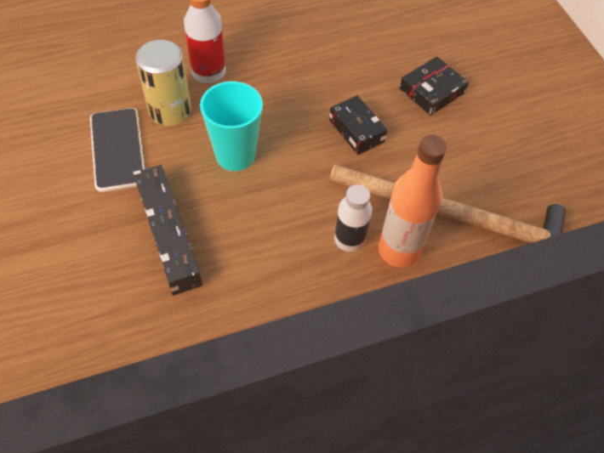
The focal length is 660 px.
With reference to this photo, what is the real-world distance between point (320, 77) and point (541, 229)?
1.411 feet

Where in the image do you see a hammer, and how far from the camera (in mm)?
(464, 210), 929 mm

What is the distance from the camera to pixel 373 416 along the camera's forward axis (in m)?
0.339

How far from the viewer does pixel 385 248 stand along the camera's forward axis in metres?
0.888

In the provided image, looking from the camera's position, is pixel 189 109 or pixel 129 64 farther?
pixel 129 64

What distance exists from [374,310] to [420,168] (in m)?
0.518

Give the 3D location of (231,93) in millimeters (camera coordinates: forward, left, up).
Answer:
(935, 100, 190)

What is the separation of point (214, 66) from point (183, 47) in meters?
0.104

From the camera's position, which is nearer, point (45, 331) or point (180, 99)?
point (45, 331)

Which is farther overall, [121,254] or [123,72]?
[123,72]

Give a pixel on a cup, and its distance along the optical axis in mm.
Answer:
(231, 112), 963 mm

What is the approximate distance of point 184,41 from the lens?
3.679 feet

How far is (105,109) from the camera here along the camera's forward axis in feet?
3.398

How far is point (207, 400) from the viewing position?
23.0cm

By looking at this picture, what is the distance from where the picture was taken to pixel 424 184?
2.495 feet

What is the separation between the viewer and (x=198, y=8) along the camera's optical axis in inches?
37.76

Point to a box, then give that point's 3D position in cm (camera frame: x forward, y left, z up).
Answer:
(168, 230), at (87.8, 17.9, -0.6)

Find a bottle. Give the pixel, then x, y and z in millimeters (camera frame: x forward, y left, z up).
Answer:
[204, 38], at (992, 147, 284)

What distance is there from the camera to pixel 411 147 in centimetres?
101.7

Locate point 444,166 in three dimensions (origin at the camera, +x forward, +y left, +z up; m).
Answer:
(1.001, -0.218, 0.092)

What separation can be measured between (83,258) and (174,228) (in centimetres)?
13.4
